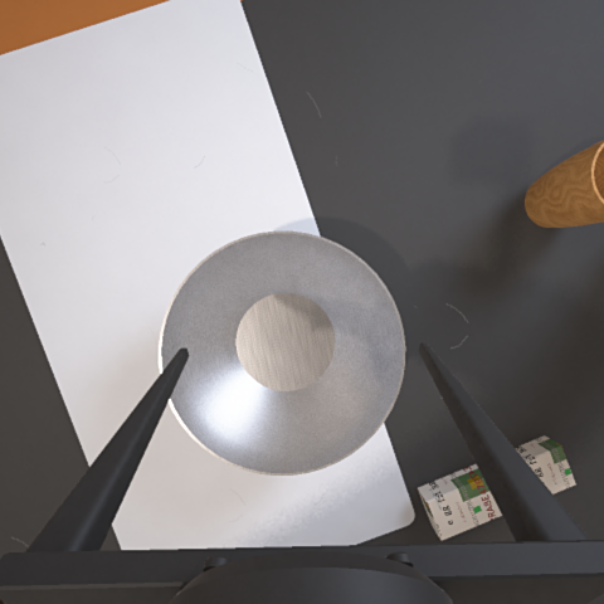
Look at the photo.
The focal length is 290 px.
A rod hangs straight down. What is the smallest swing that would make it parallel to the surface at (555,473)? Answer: about 90 degrees
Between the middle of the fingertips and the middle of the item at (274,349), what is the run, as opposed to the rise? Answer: about 1.3 cm
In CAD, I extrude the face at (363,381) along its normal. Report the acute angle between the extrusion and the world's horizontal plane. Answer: about 40 degrees
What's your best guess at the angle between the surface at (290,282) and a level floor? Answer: about 45 degrees
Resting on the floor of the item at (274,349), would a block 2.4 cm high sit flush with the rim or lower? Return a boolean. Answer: true
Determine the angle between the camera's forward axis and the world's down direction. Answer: about 2 degrees
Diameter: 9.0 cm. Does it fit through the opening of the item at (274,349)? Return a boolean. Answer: true
